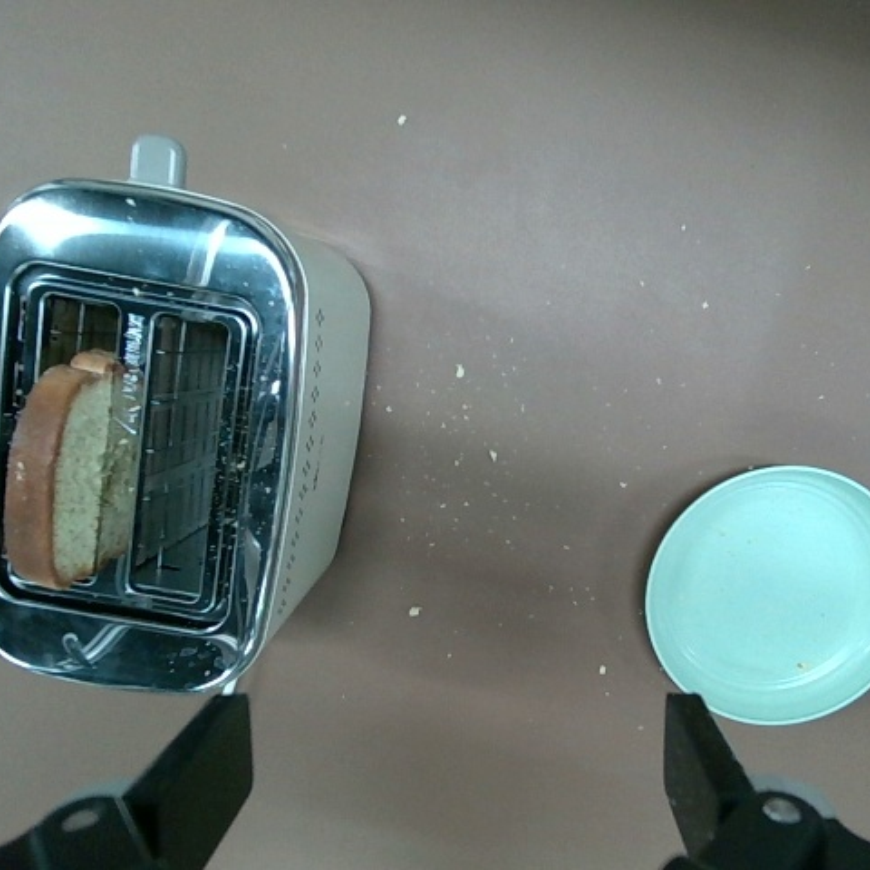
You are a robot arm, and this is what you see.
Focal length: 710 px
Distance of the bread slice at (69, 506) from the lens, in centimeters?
30.3 cm
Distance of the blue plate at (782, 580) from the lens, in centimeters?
52.5 cm
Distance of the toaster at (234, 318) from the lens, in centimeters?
32.4 cm
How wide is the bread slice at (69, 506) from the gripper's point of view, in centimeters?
5.9 cm
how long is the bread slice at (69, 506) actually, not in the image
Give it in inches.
4.2 in
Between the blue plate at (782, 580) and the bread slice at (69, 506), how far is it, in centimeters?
46.1 cm
